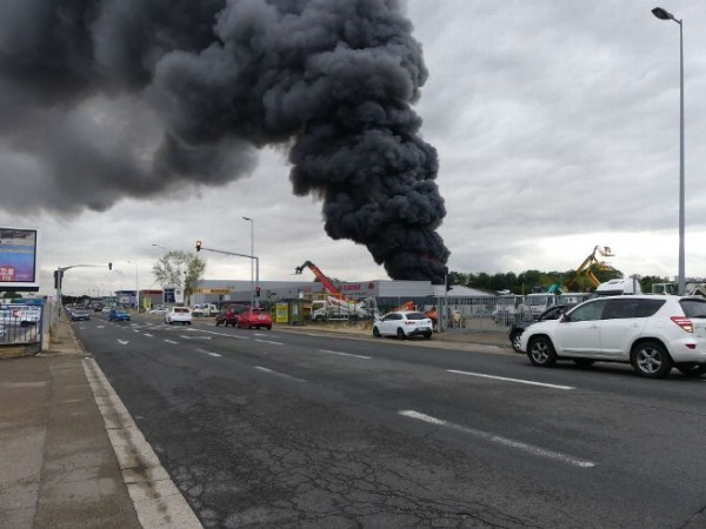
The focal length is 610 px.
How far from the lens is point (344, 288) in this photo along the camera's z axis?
59938mm

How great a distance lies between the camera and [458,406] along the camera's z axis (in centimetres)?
820

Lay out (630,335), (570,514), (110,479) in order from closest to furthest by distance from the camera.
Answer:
1. (570,514)
2. (110,479)
3. (630,335)

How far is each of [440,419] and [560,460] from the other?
2.08 metres

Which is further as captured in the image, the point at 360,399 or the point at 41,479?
the point at 360,399

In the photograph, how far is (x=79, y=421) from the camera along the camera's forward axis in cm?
759

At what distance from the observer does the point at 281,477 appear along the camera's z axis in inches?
202

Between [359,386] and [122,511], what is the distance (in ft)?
20.9

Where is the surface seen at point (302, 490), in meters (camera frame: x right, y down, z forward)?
(-0.39, 1.77, 4.78)

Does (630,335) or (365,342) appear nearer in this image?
(630,335)

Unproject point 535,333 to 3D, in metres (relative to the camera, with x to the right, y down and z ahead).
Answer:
(3.96, 1.49, 13.20)

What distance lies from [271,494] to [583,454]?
289cm

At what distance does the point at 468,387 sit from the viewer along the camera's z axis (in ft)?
32.8

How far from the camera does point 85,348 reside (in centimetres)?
2139

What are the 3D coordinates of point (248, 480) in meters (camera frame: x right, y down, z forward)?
(-0.87, 1.80, 5.09)

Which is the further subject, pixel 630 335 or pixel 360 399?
pixel 630 335

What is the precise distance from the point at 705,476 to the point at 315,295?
155 feet

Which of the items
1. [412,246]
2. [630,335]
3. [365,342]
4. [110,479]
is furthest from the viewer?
[412,246]

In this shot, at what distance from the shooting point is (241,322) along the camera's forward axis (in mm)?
38438

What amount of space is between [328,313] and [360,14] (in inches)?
964

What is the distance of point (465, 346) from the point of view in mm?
21422

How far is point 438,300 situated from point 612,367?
15.2 m

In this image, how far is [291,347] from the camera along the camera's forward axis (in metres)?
20.2
